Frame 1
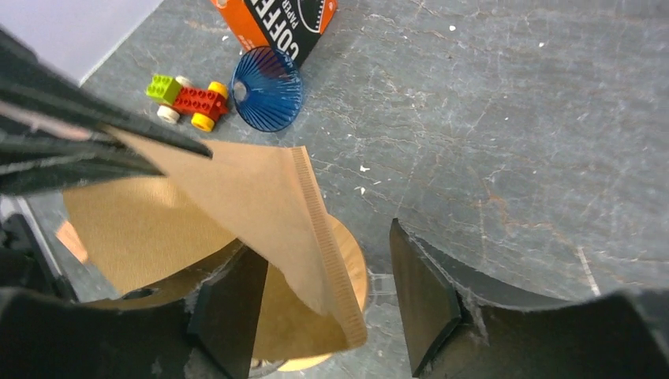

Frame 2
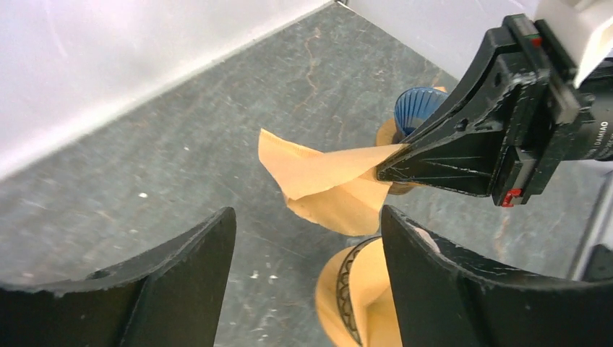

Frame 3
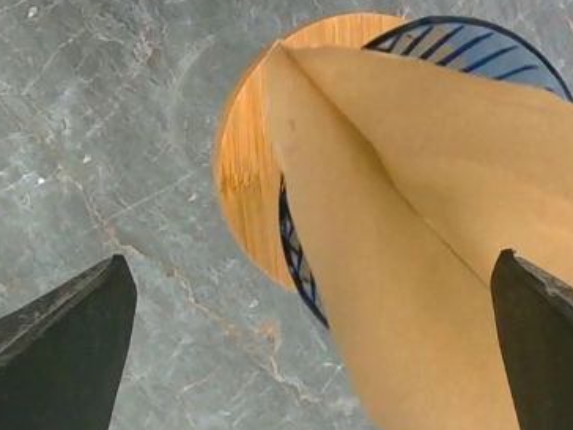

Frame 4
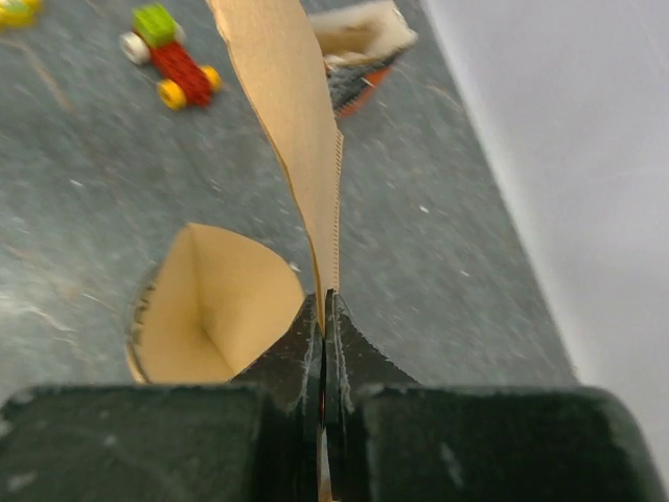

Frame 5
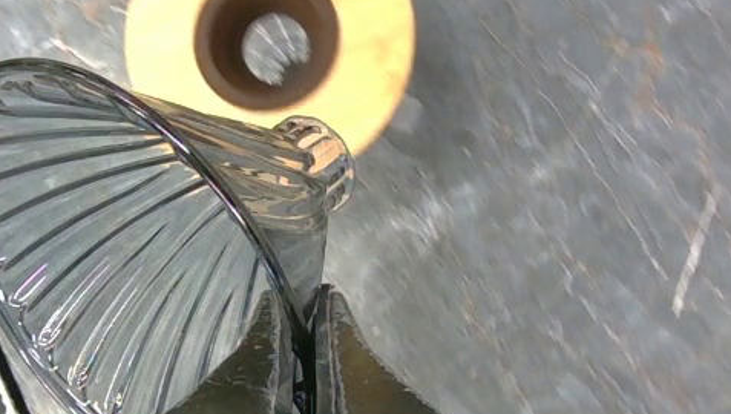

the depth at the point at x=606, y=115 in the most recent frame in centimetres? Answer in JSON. {"result_cm": 35.7}
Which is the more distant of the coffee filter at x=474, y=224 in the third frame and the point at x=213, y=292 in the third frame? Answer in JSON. {"result": "point at x=213, y=292 in the third frame"}
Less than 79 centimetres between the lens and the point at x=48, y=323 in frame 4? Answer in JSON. {"result": true}
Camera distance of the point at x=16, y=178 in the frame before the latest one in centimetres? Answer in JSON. {"result_cm": 40.4}
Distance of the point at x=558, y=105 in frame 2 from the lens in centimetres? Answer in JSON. {"result_cm": 14.3}
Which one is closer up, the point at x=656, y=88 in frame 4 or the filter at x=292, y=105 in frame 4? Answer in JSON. {"result": "filter at x=292, y=105 in frame 4"}
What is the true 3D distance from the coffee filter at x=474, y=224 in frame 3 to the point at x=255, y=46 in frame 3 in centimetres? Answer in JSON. {"result_cm": 23.7}
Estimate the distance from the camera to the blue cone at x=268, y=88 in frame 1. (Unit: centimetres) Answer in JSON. {"result_cm": 43.3}
